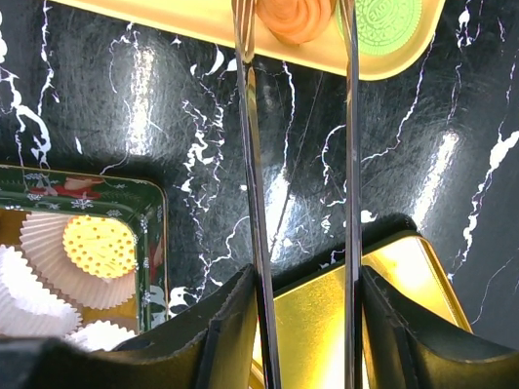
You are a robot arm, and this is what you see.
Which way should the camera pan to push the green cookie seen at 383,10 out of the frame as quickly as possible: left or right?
left
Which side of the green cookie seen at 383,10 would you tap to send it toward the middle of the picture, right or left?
right
